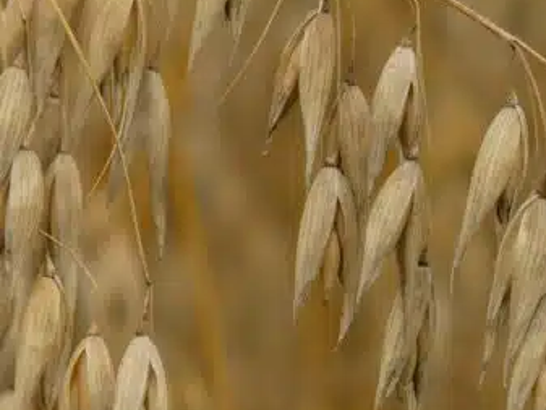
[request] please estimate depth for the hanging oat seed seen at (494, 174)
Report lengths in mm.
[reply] approx. 303 millimeters
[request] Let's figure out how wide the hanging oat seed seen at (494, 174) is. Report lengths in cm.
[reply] approx. 0.6 centimeters
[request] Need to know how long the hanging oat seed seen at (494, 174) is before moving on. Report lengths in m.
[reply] approx. 0.023 meters
